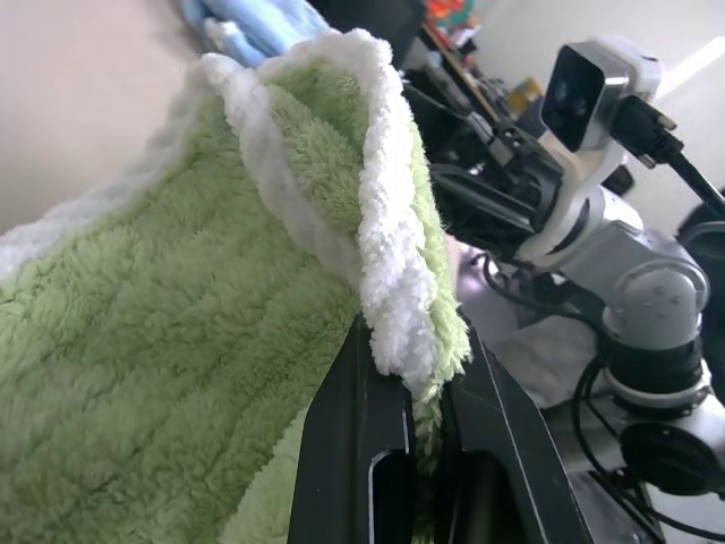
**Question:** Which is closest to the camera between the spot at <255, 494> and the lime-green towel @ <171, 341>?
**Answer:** spot at <255, 494>

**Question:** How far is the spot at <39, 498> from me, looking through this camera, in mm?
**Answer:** 85

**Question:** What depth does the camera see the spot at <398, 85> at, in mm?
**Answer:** 84

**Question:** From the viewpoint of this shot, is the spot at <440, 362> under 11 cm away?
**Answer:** yes

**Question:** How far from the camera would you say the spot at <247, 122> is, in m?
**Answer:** 0.093

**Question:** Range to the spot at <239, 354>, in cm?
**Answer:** 10.3

